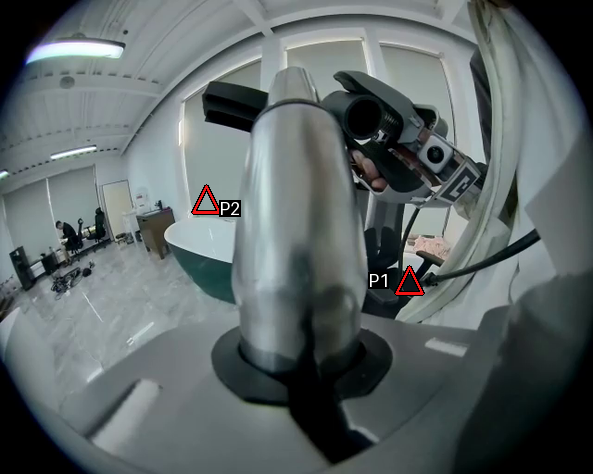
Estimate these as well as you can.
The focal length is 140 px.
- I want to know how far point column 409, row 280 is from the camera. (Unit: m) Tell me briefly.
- I'd estimate 0.75 metres.
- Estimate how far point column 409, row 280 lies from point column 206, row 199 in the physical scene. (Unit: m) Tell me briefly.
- 2.52 metres
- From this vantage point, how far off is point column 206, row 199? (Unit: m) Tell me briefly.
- Its depth is about 1.87 metres.
